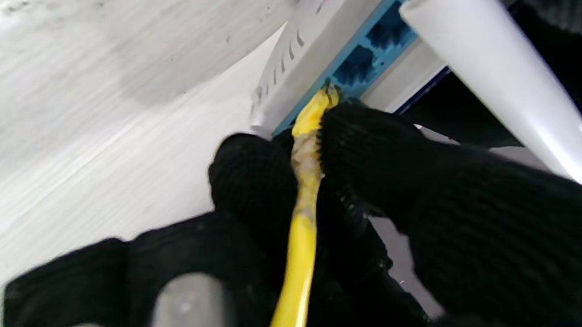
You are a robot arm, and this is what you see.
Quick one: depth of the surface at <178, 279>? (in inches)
I'd estimate 2.7in.

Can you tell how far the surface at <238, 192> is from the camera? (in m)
Roughly 0.093m from the viewpoint.

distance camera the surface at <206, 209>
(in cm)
The camera is 36.4cm from the surface at <206, 209>.

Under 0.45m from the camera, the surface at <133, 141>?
yes

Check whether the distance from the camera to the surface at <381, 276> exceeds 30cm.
no

